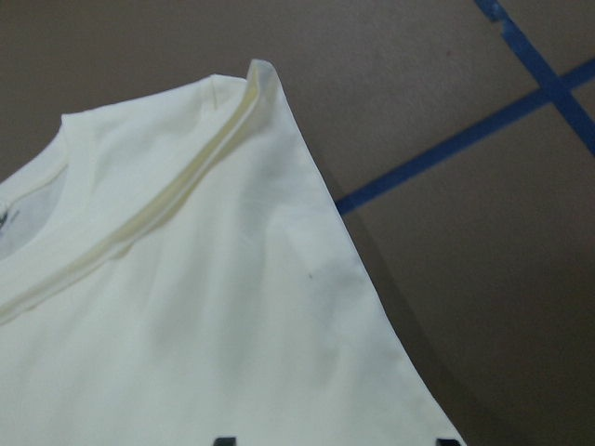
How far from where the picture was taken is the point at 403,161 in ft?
0.817

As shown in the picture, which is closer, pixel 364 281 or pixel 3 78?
pixel 364 281

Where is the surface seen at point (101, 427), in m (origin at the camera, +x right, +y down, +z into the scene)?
(-0.125, 0.132, 0.273)

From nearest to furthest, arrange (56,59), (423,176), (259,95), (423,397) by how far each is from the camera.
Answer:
(423,397) → (423,176) → (259,95) → (56,59)

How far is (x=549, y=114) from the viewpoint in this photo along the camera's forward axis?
0.229 m

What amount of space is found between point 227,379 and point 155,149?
0.546 ft

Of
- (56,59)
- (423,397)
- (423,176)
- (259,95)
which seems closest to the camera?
(423,397)

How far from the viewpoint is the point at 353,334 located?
0.234 m

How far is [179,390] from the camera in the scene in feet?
0.846

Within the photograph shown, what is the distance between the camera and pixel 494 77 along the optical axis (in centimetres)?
24.2

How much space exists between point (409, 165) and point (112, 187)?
211 millimetres

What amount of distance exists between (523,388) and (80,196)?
0.312m

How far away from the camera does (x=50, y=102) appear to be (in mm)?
351

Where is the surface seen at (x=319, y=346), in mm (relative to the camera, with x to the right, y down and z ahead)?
(11, 69, 237)

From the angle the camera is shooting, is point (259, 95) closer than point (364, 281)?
No

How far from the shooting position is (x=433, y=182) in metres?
0.241

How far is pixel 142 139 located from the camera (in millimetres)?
313

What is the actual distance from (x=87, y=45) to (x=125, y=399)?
0.901ft

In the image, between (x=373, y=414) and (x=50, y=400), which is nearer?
(x=373, y=414)

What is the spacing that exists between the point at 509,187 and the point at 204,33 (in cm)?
23.2

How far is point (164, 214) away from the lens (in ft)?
0.937

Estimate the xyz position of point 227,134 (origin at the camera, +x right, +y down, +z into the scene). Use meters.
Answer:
(-0.046, -0.056, 0.275)

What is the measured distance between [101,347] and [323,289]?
159 millimetres
